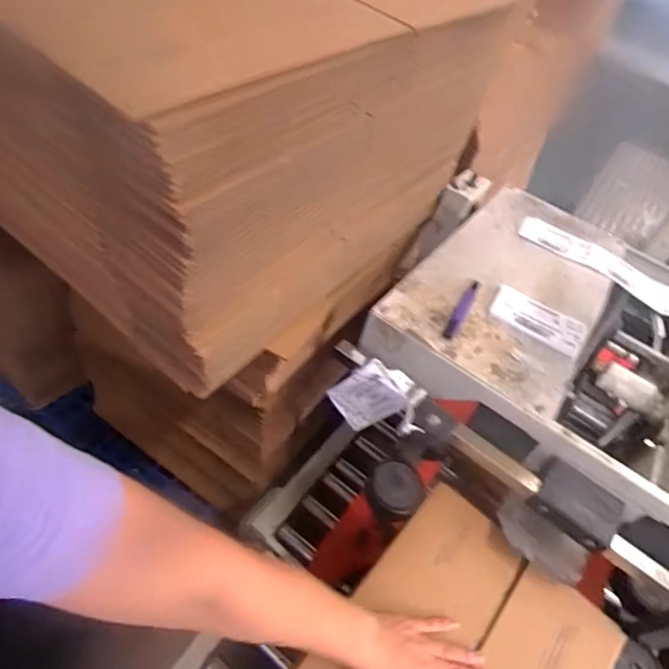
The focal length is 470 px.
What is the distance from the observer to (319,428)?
1.162 meters

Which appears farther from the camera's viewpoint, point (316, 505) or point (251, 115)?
point (316, 505)

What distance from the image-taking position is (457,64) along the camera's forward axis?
629 mm

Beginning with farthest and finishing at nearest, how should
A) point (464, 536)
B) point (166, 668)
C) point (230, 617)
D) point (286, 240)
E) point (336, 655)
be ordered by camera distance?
point (166, 668), point (464, 536), point (286, 240), point (336, 655), point (230, 617)

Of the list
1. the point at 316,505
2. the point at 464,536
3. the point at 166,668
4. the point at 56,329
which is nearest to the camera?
the point at 464,536

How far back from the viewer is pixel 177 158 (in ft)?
1.164

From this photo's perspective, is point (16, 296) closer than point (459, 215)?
No

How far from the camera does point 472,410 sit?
634 millimetres

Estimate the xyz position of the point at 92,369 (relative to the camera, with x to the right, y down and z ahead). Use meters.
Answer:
(-0.590, 0.085, 1.147)

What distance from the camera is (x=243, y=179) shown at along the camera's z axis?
1.393 feet

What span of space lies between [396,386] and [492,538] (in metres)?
0.224

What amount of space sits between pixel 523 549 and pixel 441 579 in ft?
0.374

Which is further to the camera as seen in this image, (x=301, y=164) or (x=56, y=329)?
(x=56, y=329)

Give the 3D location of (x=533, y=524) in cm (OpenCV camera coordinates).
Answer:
(26.5, 25.4, 62.9)

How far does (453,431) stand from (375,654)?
25.7 cm

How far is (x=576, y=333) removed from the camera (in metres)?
0.683

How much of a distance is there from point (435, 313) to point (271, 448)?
0.492 metres

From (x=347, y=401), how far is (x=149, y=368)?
64.1 centimetres

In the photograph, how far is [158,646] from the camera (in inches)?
29.62

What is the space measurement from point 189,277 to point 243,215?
7.8 centimetres

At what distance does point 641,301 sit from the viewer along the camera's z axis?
0.817 m

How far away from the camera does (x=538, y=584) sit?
566 mm

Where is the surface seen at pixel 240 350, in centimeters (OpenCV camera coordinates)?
(-11.3, 1.9, 56.9)
